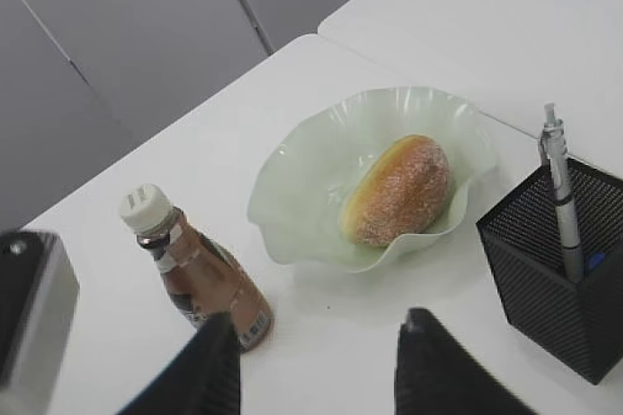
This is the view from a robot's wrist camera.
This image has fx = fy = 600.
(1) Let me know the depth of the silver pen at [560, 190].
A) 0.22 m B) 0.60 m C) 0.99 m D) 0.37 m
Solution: D
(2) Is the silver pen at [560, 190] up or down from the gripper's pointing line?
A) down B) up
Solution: A
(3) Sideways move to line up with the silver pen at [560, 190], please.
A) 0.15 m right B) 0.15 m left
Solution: A
